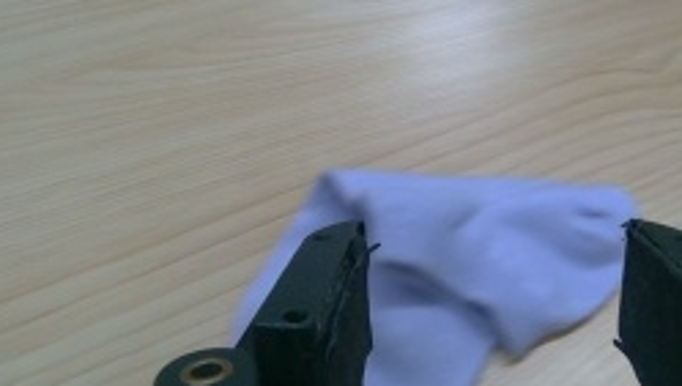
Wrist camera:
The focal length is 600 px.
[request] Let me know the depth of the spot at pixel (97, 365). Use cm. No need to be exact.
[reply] The spot at pixel (97, 365) has a depth from the camera of 19 centimetres.
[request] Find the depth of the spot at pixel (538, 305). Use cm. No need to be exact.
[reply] The spot at pixel (538, 305) lies at roughly 18 centimetres from the camera.
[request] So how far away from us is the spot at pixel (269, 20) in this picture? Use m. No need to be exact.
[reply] In camera coordinates, the spot at pixel (269, 20) has a depth of 0.30 metres.
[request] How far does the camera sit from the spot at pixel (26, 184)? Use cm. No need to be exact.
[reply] The z-distance from the camera to the spot at pixel (26, 184) is 24 centimetres.
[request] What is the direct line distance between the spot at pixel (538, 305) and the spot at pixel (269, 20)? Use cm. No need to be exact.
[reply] The spot at pixel (538, 305) and the spot at pixel (269, 20) sit about 19 centimetres from each other.
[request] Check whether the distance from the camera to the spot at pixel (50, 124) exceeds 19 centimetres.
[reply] Yes
